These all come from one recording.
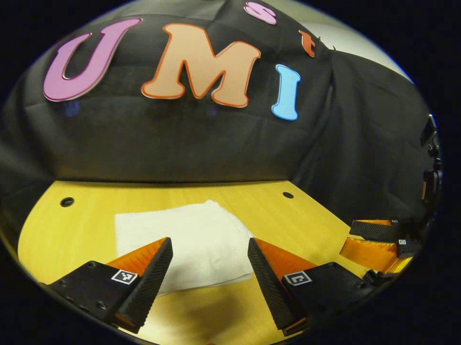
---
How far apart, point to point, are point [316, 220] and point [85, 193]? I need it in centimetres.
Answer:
Approximately 79.1 centimetres
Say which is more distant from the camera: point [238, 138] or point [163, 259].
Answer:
Point [238, 138]
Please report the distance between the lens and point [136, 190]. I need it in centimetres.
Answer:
Approximately 41.5 centimetres
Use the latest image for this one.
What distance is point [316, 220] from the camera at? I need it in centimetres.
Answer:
Approximately 46.7 centimetres
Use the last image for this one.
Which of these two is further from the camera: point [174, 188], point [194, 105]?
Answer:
Point [174, 188]
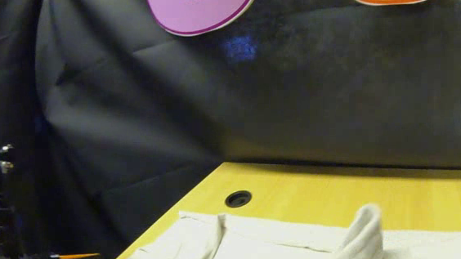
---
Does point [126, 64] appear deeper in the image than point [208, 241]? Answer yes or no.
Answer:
Yes
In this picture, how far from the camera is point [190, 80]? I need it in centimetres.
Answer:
Approximately 46.6 centimetres
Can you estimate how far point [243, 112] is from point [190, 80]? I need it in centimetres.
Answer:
Approximately 11.9 centimetres
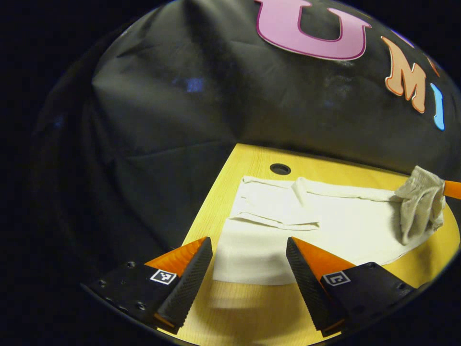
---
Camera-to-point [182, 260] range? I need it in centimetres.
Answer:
Approximately 9.6 centimetres
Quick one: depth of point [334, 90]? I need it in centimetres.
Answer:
Approximately 25.8 centimetres
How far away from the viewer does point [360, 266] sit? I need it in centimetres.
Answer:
Approximately 5.4 centimetres
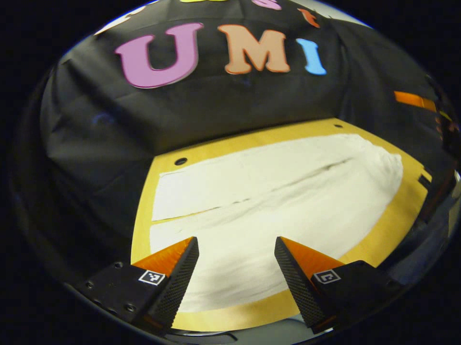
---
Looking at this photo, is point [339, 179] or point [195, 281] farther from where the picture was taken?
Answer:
Point [339, 179]
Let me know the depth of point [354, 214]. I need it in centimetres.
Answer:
Approximately 22.3 centimetres
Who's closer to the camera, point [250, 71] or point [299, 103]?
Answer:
Point [250, 71]
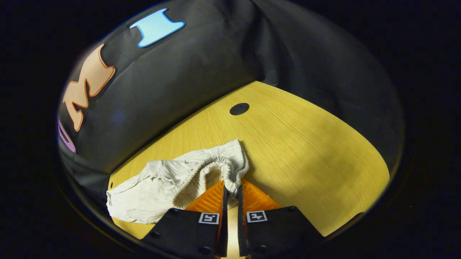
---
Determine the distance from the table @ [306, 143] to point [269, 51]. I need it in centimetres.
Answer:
Approximately 38.8 centimetres
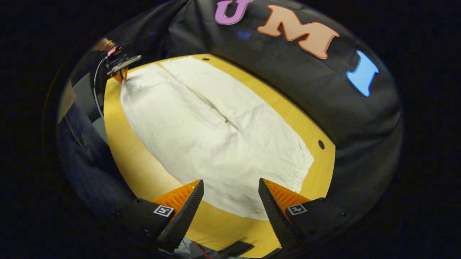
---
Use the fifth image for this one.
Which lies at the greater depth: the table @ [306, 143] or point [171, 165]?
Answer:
Point [171, 165]
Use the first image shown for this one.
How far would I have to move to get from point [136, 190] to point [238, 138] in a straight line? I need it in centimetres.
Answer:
Approximately 36.5 centimetres
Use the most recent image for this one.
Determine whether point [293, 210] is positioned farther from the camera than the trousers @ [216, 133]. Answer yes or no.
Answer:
No
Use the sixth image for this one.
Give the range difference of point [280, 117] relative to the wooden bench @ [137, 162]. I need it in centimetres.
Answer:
Approximately 21.0 centimetres
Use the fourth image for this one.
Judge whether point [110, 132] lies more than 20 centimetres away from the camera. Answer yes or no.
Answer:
Yes
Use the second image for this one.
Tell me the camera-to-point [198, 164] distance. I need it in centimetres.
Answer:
Approximately 60.0 centimetres
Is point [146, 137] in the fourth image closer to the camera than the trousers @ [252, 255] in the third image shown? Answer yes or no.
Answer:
No
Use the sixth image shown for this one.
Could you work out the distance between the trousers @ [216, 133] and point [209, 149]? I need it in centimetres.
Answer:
Approximately 5.1 centimetres
